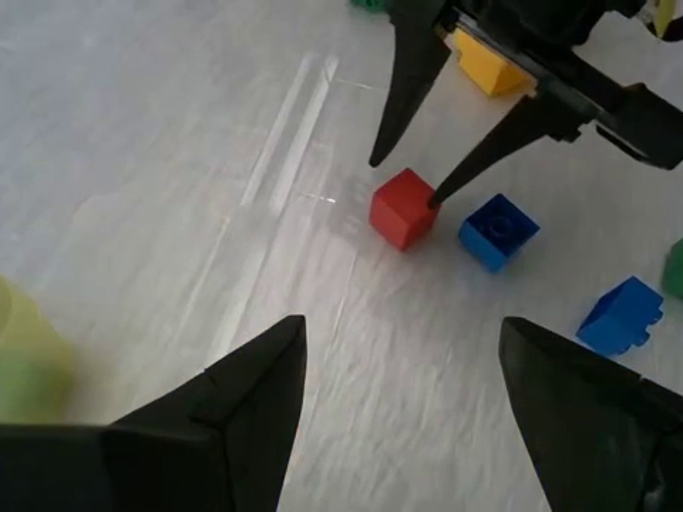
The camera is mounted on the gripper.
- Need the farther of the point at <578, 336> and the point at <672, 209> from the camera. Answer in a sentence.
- Between the point at <672, 209> and the point at <578, 336>, the one that lies farther from the camera is the point at <672, 209>.
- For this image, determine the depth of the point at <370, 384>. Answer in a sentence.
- In this image, the depth of the point at <370, 384> is roughly 24.4 centimeters.
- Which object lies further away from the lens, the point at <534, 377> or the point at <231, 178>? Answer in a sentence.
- Between the point at <534, 377> and the point at <231, 178>, the one lying at greater depth is the point at <231, 178>.
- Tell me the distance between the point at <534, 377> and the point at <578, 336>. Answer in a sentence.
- In the real scene, the point at <534, 377> and the point at <578, 336> are separated by 20.1 centimeters, point to point.
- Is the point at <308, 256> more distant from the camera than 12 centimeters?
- yes
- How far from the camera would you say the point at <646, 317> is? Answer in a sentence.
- The distance between the lens and the point at <646, 317> is 23.3 centimeters.
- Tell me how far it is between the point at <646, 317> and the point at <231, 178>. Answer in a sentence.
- The point at <231, 178> lies at a distance from the point at <646, 317> of about 25.3 centimeters.
